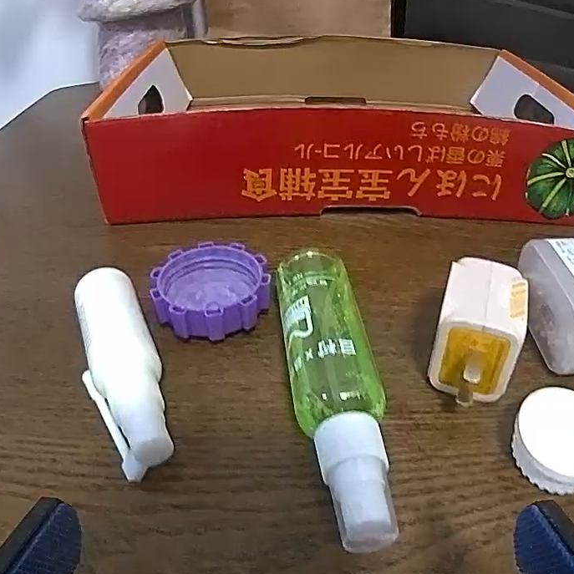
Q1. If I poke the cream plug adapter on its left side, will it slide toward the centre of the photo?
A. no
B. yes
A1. A

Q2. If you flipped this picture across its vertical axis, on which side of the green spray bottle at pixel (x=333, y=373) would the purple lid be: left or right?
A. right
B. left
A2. A

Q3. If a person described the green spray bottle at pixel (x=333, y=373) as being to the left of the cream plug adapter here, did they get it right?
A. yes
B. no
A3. A

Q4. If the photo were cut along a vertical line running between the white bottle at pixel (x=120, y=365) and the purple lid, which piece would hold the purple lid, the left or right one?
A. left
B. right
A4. B

